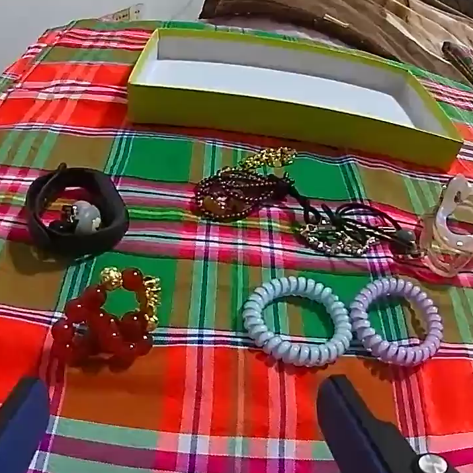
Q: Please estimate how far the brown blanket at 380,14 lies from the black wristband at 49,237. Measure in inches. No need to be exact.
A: approx. 32 inches
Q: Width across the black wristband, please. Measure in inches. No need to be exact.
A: approx. 2 inches
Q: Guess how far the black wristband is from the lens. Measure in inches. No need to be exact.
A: approx. 8 inches
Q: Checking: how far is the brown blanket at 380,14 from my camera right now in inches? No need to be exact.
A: approx. 25 inches
